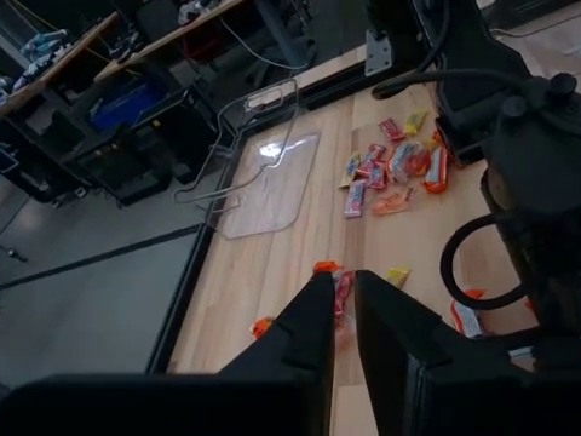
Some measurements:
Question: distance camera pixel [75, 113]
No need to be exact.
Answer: 3.2 metres

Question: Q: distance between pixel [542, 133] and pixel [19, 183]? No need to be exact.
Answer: 4.4 metres

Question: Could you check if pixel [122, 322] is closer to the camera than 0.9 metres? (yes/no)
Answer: No

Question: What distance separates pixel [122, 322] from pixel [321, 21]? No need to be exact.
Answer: 2.8 metres

